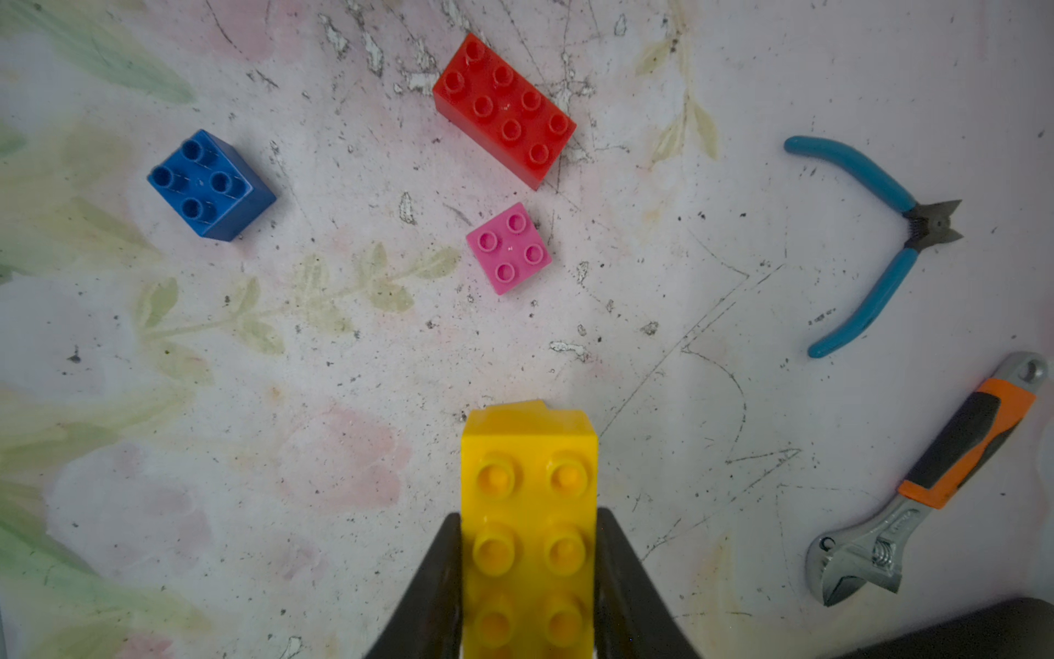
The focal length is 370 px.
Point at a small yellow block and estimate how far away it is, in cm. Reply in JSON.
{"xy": [528, 447], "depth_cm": 8.4}
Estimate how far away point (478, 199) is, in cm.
19.5
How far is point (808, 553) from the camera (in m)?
0.235
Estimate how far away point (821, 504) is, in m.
0.234
